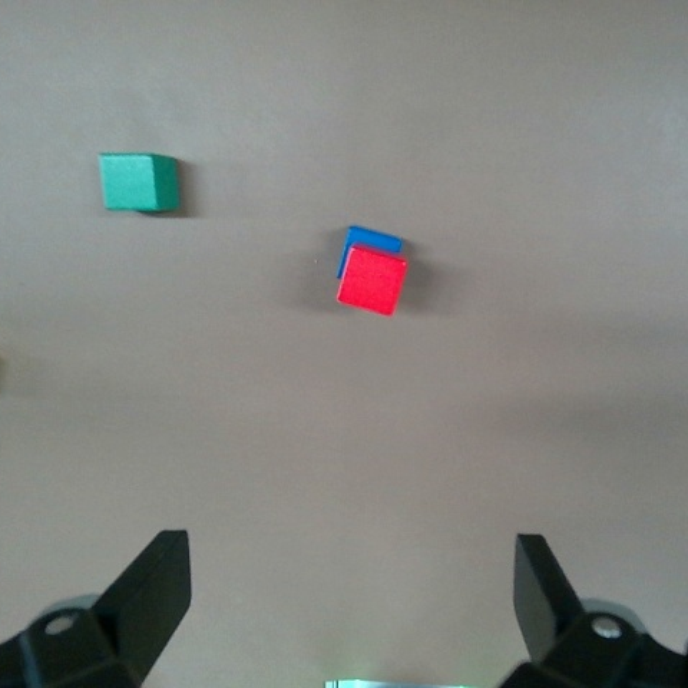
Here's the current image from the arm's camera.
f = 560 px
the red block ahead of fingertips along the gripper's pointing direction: 31.5 cm
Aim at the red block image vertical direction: up
